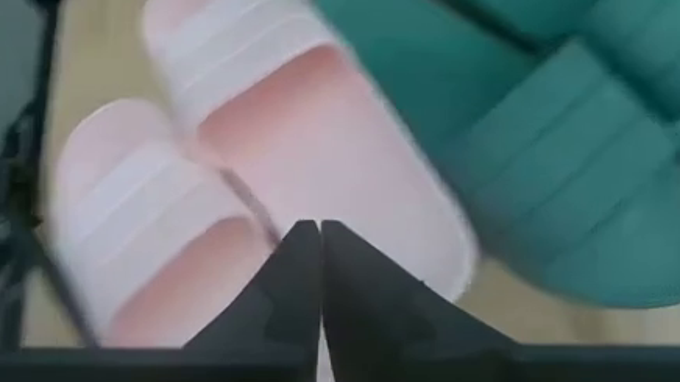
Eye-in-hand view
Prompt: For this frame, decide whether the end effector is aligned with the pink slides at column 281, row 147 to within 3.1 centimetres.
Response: no

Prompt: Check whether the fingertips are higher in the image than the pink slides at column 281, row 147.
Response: no

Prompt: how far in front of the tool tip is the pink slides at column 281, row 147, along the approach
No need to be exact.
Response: about 7 inches

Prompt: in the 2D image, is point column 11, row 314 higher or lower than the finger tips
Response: lower

